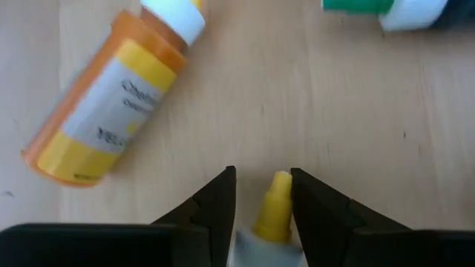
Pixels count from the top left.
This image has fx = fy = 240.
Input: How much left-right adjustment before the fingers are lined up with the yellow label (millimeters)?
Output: 62 mm left.
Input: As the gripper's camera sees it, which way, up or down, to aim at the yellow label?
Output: Up.
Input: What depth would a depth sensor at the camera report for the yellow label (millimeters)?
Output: 97 mm.
